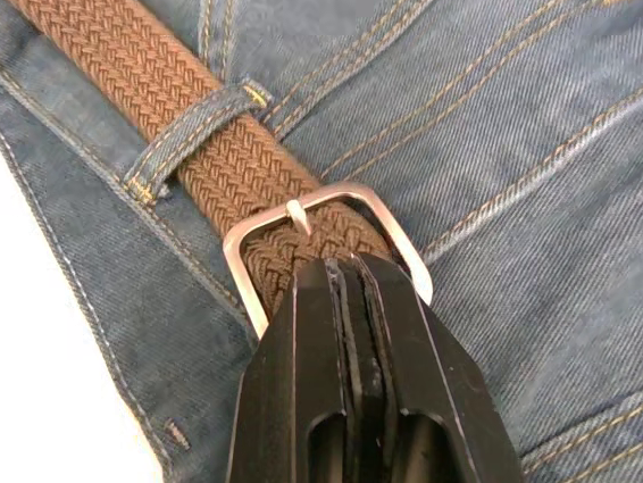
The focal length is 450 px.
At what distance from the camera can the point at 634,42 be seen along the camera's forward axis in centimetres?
11.4

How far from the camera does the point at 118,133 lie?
122 mm

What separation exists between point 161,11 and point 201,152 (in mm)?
66

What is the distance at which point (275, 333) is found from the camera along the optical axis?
0.069 m

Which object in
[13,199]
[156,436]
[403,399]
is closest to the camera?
[403,399]

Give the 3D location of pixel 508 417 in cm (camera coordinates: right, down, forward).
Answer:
(3.7, 3.5, 9.0)

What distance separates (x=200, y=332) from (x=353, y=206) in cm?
4.6

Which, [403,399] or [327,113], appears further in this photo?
[327,113]

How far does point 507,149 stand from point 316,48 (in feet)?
0.204

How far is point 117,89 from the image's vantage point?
0.392 feet

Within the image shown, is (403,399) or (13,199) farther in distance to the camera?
(13,199)

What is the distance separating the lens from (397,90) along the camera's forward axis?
0.123 m

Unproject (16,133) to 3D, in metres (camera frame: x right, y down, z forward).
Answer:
(-0.091, -0.032, 0.131)

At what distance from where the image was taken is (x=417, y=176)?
11.3 centimetres

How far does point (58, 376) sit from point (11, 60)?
97 millimetres

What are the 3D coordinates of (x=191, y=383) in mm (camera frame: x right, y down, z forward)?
(-29, 31, 99)

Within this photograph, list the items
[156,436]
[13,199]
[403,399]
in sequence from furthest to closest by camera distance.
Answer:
[13,199] → [156,436] → [403,399]

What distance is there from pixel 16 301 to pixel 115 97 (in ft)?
0.197

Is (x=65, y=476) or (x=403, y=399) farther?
(x=65, y=476)

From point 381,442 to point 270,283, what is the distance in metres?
0.044

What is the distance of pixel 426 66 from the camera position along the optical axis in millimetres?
123

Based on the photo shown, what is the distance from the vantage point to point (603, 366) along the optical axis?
92mm

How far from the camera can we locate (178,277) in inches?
4.29
